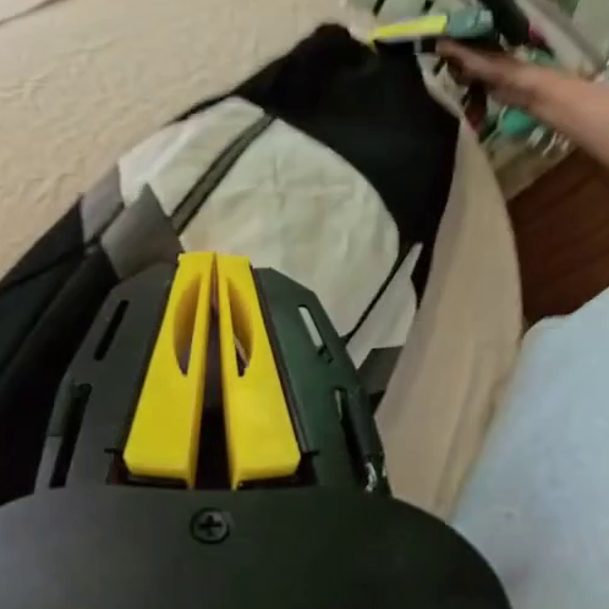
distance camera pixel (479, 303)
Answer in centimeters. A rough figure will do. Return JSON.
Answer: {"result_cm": 43}
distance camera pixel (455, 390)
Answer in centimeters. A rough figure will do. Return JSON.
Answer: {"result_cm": 37}
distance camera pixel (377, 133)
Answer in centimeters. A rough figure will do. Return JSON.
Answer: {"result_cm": 36}
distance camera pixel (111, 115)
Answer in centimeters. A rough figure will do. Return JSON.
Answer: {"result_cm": 31}
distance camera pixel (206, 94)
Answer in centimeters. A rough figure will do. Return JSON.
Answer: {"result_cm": 37}
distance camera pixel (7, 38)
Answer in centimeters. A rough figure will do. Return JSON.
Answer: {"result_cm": 27}
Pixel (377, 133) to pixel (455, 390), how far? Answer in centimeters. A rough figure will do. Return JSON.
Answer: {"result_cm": 30}
